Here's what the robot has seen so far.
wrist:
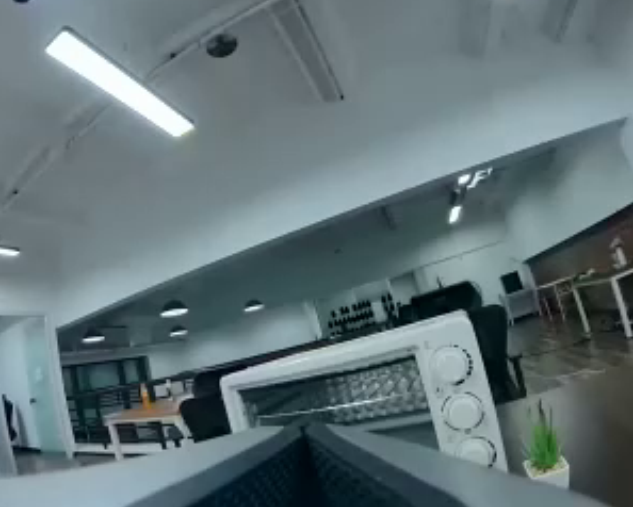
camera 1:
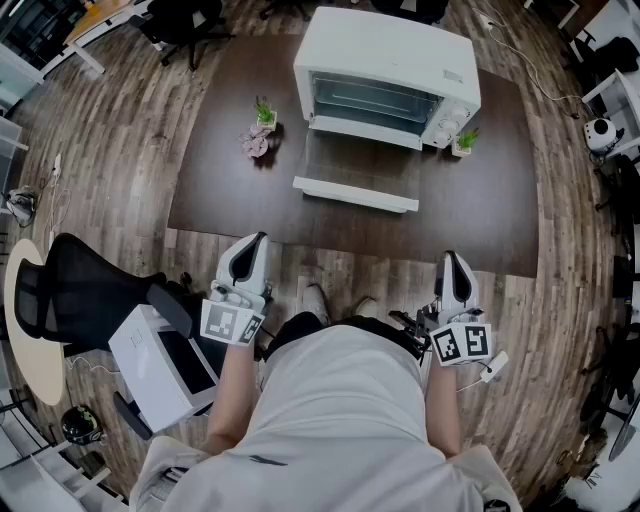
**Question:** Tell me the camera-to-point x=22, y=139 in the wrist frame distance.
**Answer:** Approximately 7.9 ft

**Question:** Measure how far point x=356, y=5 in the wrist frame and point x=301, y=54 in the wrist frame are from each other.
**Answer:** Approximately 2.0 ft

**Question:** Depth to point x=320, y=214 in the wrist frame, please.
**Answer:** Approximately 10.3 ft

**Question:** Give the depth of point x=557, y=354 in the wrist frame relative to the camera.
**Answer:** Approximately 10.5 ft

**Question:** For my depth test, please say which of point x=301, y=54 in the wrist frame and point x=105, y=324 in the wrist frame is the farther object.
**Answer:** Point x=105, y=324 in the wrist frame

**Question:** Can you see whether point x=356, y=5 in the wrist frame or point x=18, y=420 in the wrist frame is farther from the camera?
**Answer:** Point x=18, y=420 in the wrist frame

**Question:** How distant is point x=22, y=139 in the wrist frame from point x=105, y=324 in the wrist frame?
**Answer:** Approximately 11.2 ft

